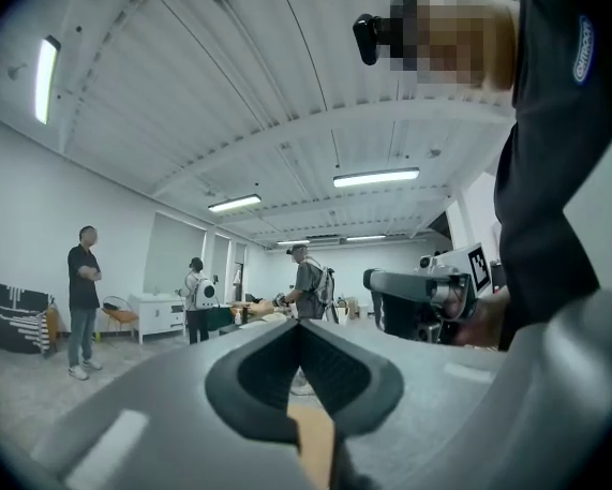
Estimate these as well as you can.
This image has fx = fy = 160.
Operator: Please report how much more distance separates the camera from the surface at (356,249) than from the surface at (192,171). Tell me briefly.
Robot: Approximately 11.8 ft.
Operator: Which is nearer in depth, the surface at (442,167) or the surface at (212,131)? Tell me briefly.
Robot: The surface at (212,131) is nearer.
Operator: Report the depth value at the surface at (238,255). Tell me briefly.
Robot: Somewhere near 16.3 ft.
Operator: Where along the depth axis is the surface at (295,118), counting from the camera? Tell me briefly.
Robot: Roughly 4.7 ft from the viewpoint.
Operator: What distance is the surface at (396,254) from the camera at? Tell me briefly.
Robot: It's roughly 16.8 ft from the lens.
